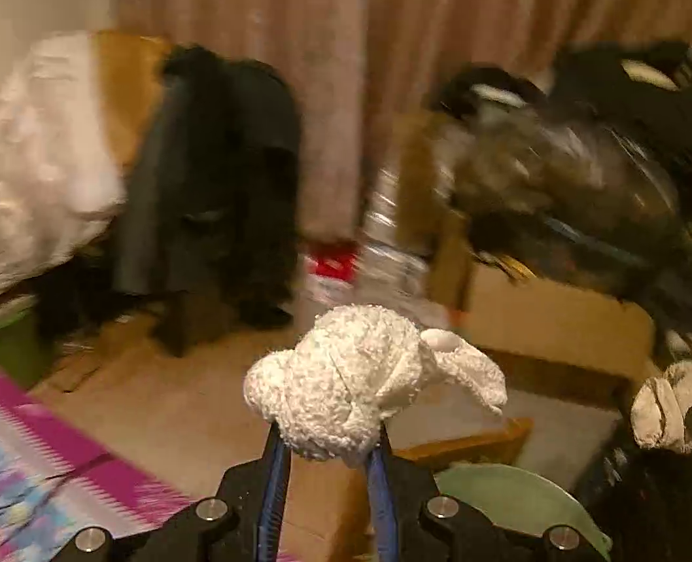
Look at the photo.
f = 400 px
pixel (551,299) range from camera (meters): 0.619
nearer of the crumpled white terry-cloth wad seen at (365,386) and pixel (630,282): crumpled white terry-cloth wad seen at (365,386)
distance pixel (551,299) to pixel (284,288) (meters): 1.042
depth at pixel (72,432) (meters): 0.375
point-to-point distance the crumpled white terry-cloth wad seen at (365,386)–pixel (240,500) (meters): 0.044
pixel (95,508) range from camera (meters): 0.283
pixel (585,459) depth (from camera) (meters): 0.721
